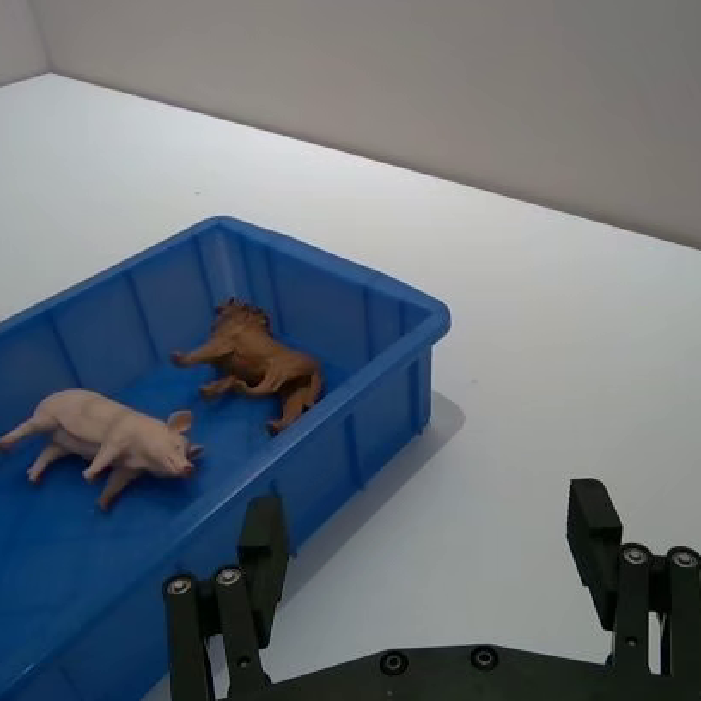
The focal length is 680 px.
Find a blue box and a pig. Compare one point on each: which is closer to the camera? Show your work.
Blue box: at (11, 595), depth: about 29.1 cm
Pig: at (91, 426), depth: about 33.0 cm
Depths: 29.1 < 33.0
Closer to the camera: blue box
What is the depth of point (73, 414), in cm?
33.3
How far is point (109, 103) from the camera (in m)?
0.79
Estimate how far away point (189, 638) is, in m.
0.13
